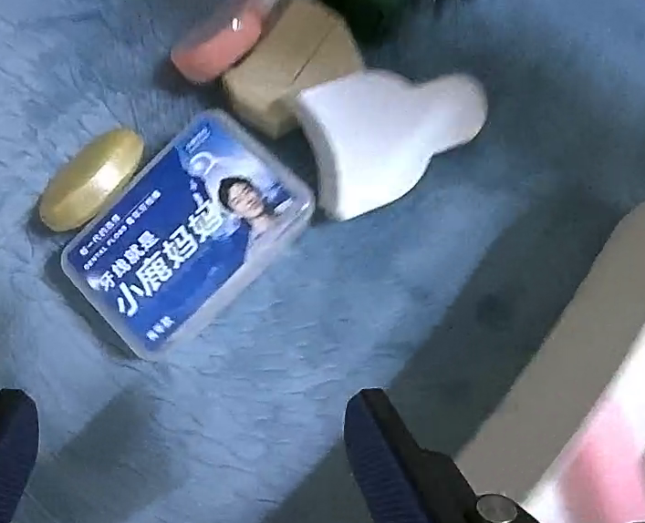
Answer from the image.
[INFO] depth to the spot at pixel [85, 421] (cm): 21
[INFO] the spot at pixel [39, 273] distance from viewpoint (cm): 22
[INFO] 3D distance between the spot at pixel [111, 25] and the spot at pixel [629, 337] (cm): 25
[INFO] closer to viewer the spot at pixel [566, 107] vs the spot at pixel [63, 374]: spot at pixel [63, 374]
